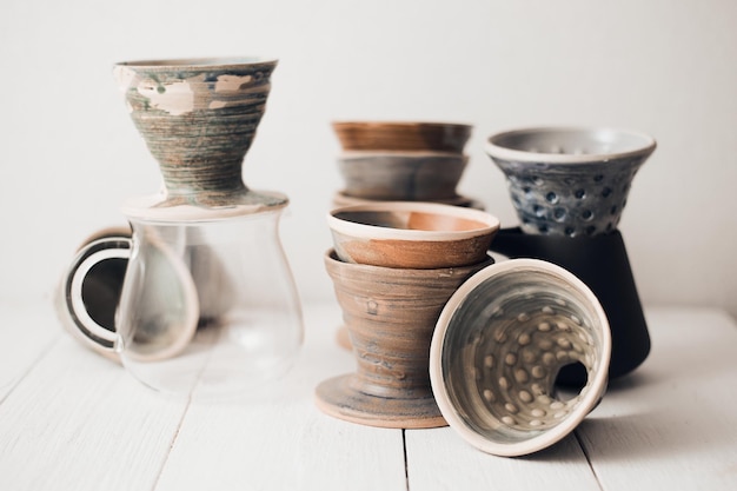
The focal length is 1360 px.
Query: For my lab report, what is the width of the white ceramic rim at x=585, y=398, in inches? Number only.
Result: 4.9
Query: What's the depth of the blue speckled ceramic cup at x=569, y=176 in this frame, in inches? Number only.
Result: 35.4
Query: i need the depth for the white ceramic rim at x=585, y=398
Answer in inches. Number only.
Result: 32.3
